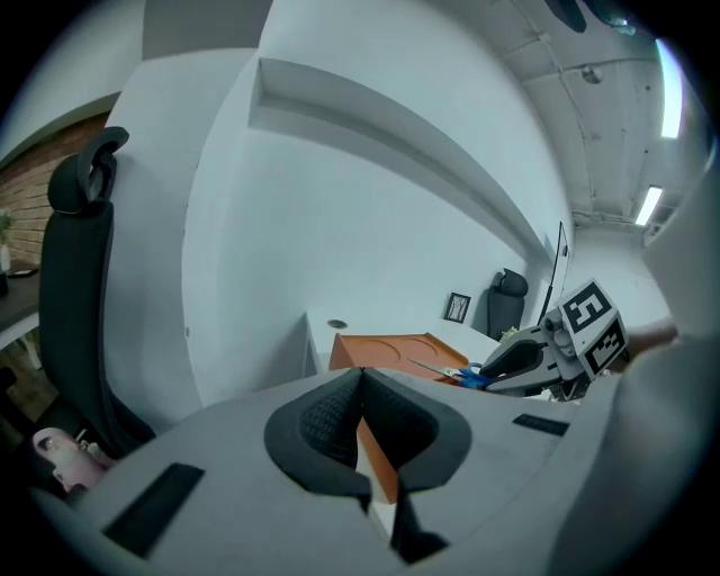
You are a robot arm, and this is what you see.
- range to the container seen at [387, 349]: 340 mm
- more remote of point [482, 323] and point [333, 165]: point [482, 323]
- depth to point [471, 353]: 545 mm
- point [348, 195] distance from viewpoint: 574 mm
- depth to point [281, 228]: 522 mm
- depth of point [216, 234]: 427 mm
